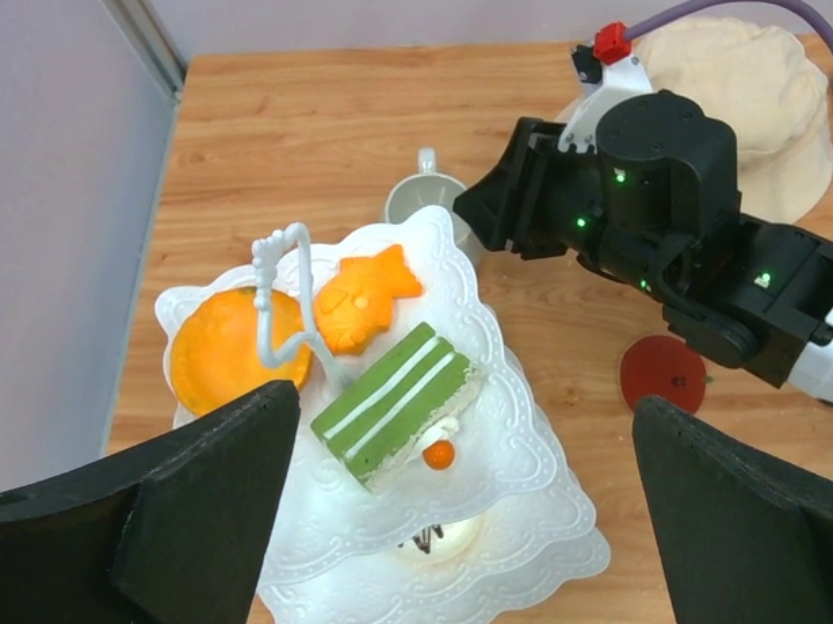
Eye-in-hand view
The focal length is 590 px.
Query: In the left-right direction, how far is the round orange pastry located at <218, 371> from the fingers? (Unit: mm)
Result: Looks like 106 millimetres to the left.
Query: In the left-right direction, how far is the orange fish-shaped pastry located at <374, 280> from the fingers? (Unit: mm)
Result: Looks like 44 millimetres to the left.
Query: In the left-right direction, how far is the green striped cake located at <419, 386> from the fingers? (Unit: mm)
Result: Looks like 20 millimetres to the left.
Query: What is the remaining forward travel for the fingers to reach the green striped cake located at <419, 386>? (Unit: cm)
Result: 5.7 centimetres along the approach axis.
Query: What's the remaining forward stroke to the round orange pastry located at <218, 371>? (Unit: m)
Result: About 0.063 metres.
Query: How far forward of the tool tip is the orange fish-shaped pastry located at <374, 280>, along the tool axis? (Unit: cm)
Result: Something like 10.9 centimetres.
